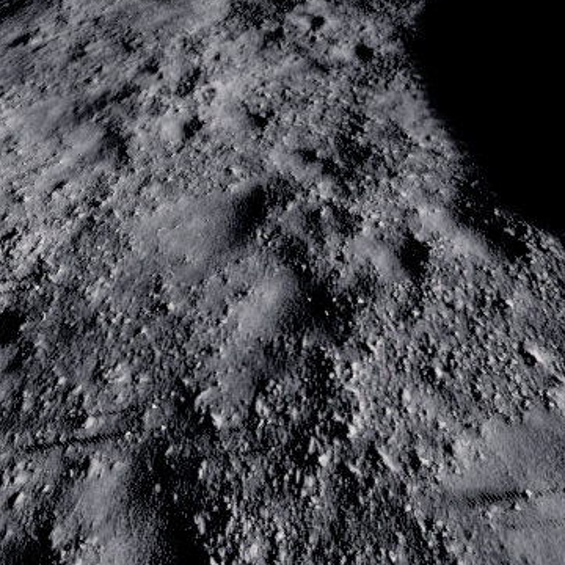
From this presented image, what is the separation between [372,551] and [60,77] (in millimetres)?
9077

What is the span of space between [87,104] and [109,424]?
5.97 meters

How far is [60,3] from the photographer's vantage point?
11671 mm

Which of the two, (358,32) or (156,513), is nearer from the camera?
(156,513)

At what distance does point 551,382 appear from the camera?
424cm

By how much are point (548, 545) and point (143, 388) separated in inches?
122

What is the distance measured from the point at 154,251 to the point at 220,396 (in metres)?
1.98

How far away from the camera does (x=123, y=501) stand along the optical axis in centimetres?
386

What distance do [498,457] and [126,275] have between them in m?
3.76

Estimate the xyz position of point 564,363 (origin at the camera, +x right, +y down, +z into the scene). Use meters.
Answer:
(2.33, 0.64, 4.36)

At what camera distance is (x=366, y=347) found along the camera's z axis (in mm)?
4527

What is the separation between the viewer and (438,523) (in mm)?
3600

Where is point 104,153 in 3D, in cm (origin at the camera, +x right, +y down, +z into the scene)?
(-259, -189, 704)

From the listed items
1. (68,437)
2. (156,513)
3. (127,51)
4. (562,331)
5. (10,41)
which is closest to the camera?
(156,513)

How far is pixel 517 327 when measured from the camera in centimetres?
462

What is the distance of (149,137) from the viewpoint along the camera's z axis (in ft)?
23.9

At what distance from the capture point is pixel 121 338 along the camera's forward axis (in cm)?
481

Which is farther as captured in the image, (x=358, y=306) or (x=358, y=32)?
(x=358, y=32)

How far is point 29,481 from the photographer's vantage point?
4.02 metres

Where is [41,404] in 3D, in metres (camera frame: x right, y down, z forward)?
(-2.05, 1.00, 4.44)

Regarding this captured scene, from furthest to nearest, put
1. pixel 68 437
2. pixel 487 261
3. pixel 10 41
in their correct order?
1. pixel 10 41
2. pixel 487 261
3. pixel 68 437

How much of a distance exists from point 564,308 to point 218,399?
10.6 feet

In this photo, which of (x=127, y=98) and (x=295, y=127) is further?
(x=127, y=98)
